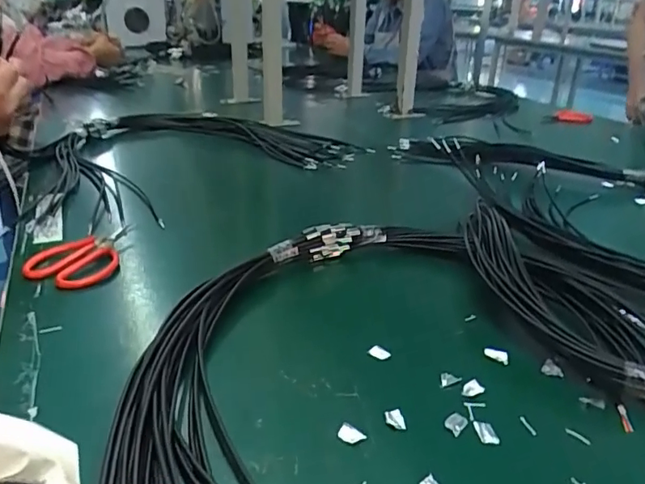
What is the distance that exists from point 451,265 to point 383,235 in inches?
3.07

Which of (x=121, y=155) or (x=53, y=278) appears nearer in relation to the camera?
(x=53, y=278)

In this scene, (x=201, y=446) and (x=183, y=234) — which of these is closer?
(x=201, y=446)

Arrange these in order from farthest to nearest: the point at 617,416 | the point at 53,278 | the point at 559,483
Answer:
the point at 53,278 → the point at 617,416 → the point at 559,483

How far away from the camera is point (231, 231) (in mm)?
1206

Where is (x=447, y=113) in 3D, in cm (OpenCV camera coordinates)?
(30.1, -30.8, 125.6)

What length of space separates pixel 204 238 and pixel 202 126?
30.5cm

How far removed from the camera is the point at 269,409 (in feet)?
1.125

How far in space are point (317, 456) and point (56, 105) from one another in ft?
4.961

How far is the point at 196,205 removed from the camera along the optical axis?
3.889 feet

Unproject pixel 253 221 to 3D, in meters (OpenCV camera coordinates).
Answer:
(-0.151, -0.045, 1.144)

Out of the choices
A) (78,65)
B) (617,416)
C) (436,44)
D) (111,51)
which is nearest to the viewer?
(617,416)

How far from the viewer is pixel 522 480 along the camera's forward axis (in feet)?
0.985

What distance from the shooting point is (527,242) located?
60.2 centimetres

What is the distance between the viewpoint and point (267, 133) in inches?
39.35

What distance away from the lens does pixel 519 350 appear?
416 mm

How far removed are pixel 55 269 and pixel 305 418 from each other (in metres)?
0.309

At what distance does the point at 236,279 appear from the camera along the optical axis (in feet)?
1.545

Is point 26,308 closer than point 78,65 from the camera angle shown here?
Yes

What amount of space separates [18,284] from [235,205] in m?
0.648

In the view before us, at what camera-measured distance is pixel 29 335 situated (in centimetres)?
41.0

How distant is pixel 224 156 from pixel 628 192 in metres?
0.689

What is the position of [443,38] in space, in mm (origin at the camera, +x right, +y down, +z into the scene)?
(503, -849, 2182)
